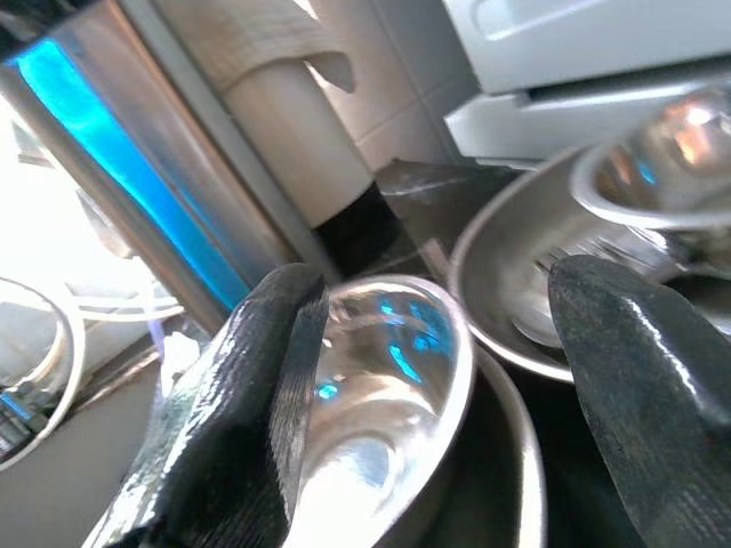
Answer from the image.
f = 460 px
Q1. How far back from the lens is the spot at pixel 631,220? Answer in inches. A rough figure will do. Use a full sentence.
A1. Looking through the camera, the spot at pixel 631,220 is about 6 in away.

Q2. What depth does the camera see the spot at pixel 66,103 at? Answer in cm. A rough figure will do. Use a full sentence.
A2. The spot at pixel 66,103 sits 25 cm from the camera.

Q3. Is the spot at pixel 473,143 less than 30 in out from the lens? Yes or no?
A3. yes

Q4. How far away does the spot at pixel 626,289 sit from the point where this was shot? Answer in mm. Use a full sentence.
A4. In camera coordinates, the spot at pixel 626,289 has a depth of 74 mm.

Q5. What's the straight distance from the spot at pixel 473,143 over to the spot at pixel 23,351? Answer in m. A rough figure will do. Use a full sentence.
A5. Between the spot at pixel 473,143 and the spot at pixel 23,351, the distance is 0.51 m.

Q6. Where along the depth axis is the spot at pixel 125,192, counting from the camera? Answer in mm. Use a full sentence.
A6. From the lens, the spot at pixel 125,192 is about 271 mm away.

